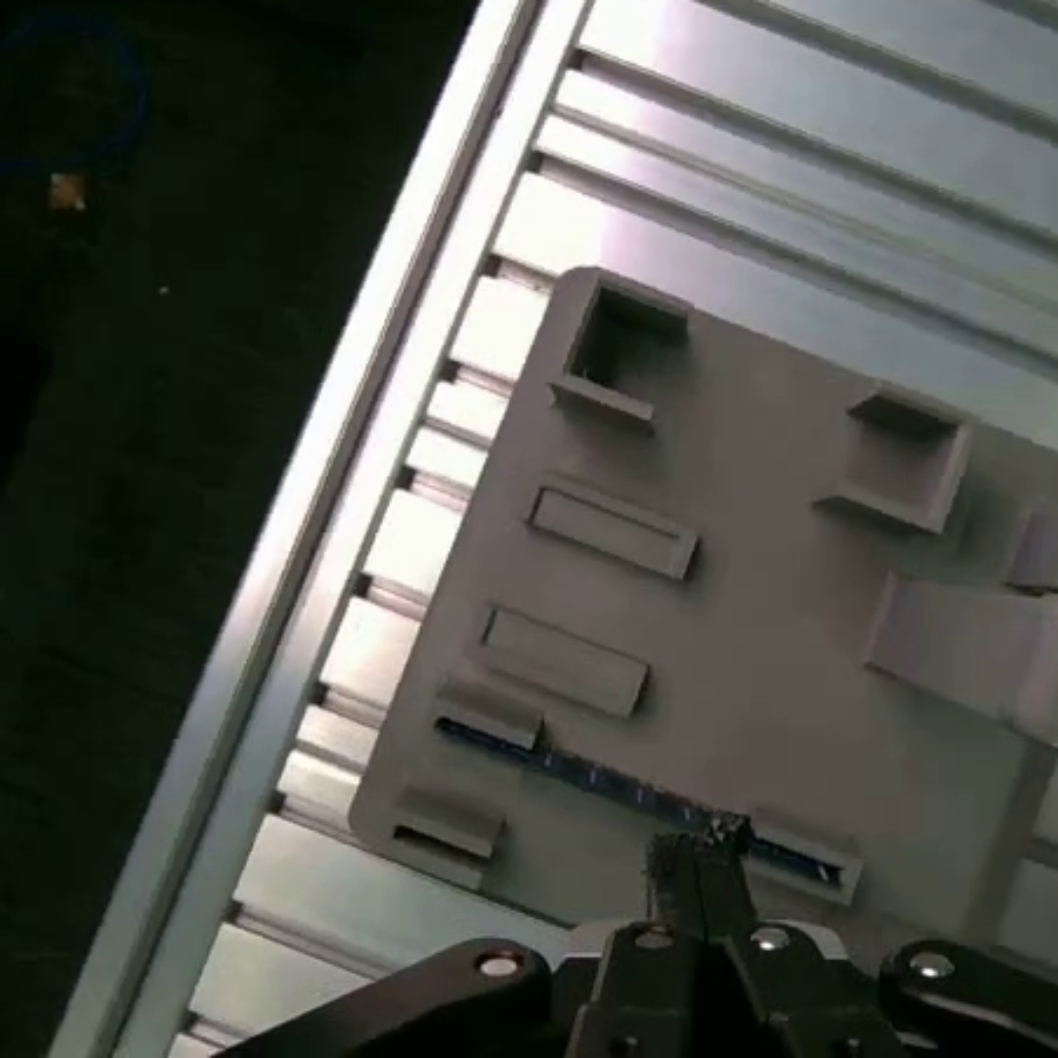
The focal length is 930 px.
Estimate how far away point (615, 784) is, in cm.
30.0
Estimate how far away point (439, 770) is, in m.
0.31
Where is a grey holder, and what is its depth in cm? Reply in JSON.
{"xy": [780, 613], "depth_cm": 31.2}
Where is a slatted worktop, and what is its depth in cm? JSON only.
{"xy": [944, 144], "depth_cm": 32.6}
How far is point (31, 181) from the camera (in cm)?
113.3
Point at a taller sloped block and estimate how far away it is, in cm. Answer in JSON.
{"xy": [1026, 662], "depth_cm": 18.3}
